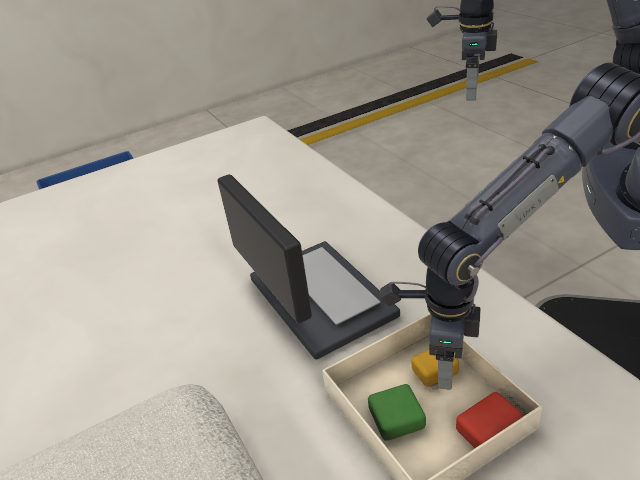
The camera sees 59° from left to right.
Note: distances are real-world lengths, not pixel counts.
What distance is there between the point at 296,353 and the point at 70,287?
22.47 inches

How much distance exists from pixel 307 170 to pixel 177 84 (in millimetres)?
2620

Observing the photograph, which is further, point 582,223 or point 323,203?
point 582,223

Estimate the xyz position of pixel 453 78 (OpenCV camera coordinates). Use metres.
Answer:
(0.944, -1.142, 4.023)

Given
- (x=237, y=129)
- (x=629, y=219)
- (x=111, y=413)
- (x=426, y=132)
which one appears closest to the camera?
(x=111, y=413)

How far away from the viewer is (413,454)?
840 mm

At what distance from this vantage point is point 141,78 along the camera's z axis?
3.731 metres

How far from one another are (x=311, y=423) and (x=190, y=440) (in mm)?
223

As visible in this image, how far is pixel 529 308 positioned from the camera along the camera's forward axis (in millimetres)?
1061

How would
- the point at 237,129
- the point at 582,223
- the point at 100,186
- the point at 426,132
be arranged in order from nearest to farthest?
the point at 100,186 → the point at 237,129 → the point at 582,223 → the point at 426,132

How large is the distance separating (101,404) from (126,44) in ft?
10.256

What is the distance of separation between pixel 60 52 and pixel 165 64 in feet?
2.100

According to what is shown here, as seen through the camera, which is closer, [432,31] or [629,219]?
[629,219]

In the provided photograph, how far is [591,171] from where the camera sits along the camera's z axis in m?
1.273

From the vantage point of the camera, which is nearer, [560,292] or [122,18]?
[560,292]

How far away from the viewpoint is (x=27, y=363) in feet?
3.565

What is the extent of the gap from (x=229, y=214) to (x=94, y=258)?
46.5cm

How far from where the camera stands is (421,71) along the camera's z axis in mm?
4220

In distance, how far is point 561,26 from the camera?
469.8 centimetres

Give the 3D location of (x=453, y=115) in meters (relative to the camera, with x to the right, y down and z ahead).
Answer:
(0.835, -0.778, 3.558)

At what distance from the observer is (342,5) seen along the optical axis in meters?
4.218

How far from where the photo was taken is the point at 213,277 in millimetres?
1239

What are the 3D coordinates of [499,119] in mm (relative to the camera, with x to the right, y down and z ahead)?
(1087, -729, 3444)
